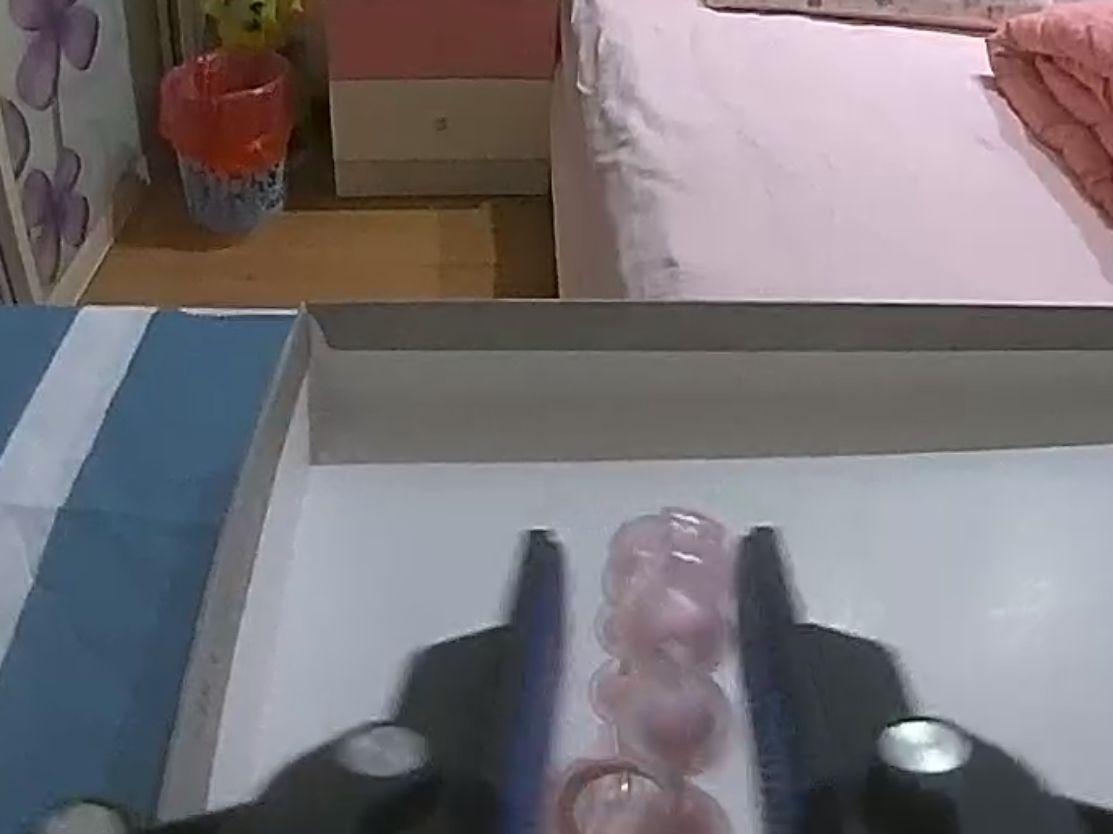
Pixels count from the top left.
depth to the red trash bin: 162 centimeters
